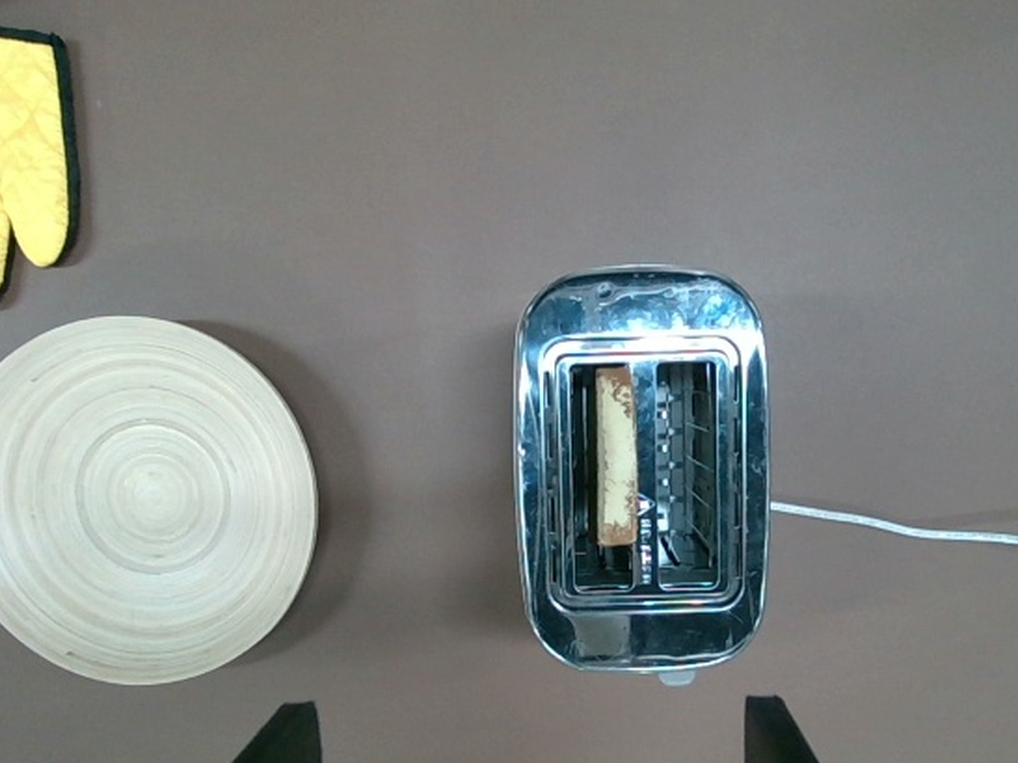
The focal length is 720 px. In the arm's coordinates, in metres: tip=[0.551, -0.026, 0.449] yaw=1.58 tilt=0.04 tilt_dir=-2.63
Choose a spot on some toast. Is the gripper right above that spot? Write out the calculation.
Toast: pixel (618, 453)
Going straight down, the gripper lands at: (568, 509)
Error right in the image ≈ 0.029 m
Error up in the image ≈ 0.038 m
Image right, in the arm's axes = (cos(yaw), sin(yaw)) = (cos(1.58), sin(1.58)) = (-0.009, 1.000)
Image up, in the arm's axes = (-sin(yaw), cos(yaw)) = (-1.000, -0.009)
Move = error right · image right + error up · image up = 0.029 · (-0.009, 1.000) + 0.038 · (-1.000, -0.009) = (-0.038, 0.029) m
Goal = tip + move = (0.551, -0.026) + (-0.038, 0.029) = (0.513, 0.003) m
Distance to move = √((-0.038)² + 0.029²) = 0.048 m
Lined up (within 0.02 m)? 0.048 ≥ 0.02, so no
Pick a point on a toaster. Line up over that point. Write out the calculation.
Toaster: pixel (641, 315)
Going straight down, the gripper lands at: (568, 509)
Error right in the image ≈ 0.045 m
Error up in the image ≈ 0.117 m
Image right, in the arm's axes = (cos(yaw), sin(yaw)) = (cos(1.58), sin(1.58)) = (-0.009, 1.000)
Image up, in the arm's axes = (-sin(yaw), cos(yaw)) = (-1.000, -0.009)
Move = error right · image right + error up · image up = 0.045 · (-0.009, 1.000) + 0.117 · (-1.000, -0.009) = (-0.117, 0.044) m
Goal = tip + move = (0.551, -0.026) + (-0.117, 0.044) = (0.434, 0.018) m
Distance to move = √((-0.117)² + 0.044²) = 0.125 m
Lined up already (within 0.02 m)? 0.125 ≥ 0.02, so no
